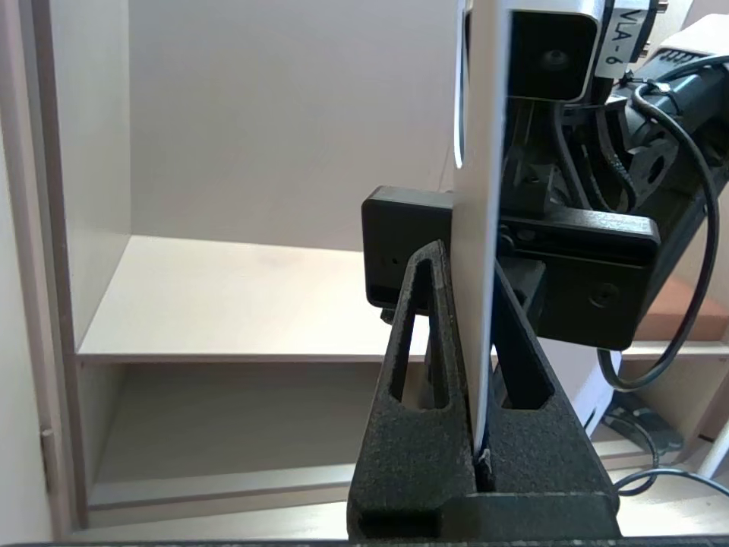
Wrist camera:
- the spot at pixel (x=348, y=63) depth value: 110.4 centimetres
- farther from camera (the spot at pixel (x=225, y=150) vs the spot at pixel (x=601, y=238)): the spot at pixel (x=225, y=150)
- line length the spot at pixel (x=601, y=238) to the spot at pixel (x=225, y=150): 107.2 centimetres
